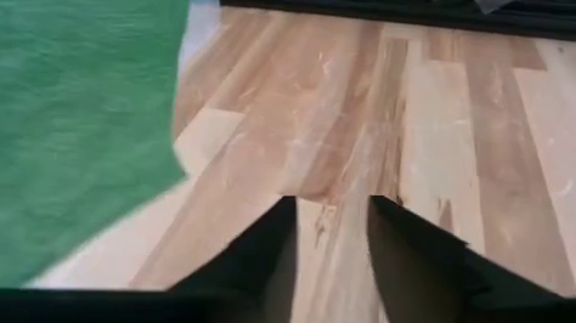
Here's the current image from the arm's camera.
Question: How far is point (265, 199) from where the picture was taken (centimetres)?
Answer: Seen from the camera, point (265, 199) lies at a depth of 25.8 centimetres.

Question: Camera distance of point (447, 272) (centimetres)?
Answer: The picture puts point (447, 272) at a depth of 6.4 centimetres.

Question: For point (446, 307) and point (521, 108), whose distance to the camera is larger?
Answer: Of point (446, 307) and point (521, 108), the one farther from the camera is point (521, 108).

Question: Do you think point (447, 32) or point (395, 256) is closer to the camera?
Answer: For point (447, 32) versus point (395, 256), closer to the camera is point (395, 256).

Question: Compute the norm of the vector from point (265, 199) to point (447, 272). Give it in centimetres.
Answer: The 3D distance between point (265, 199) and point (447, 272) comes to 19.9 centimetres.

Question: Let me know whether point (367, 24) is farther from the camera than 30 centimetres. True or false?
Answer: true

